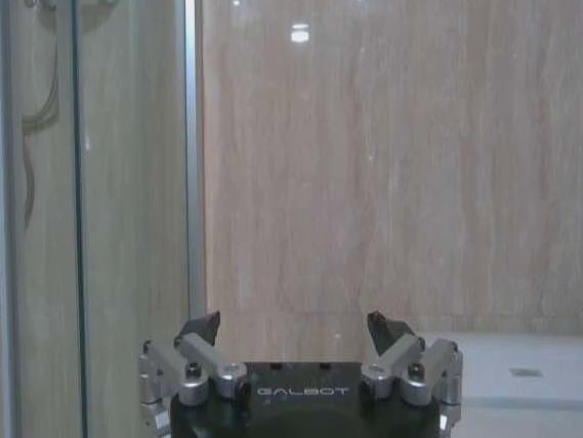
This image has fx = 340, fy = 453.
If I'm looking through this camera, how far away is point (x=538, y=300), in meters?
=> 0.690 meters
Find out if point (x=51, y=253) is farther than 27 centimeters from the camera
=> yep
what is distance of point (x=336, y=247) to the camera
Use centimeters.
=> 72.7 centimeters
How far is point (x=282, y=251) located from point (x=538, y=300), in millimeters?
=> 535 millimeters
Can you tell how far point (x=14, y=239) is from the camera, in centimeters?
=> 32.0 centimeters
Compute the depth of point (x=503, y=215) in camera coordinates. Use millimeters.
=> 700 millimeters
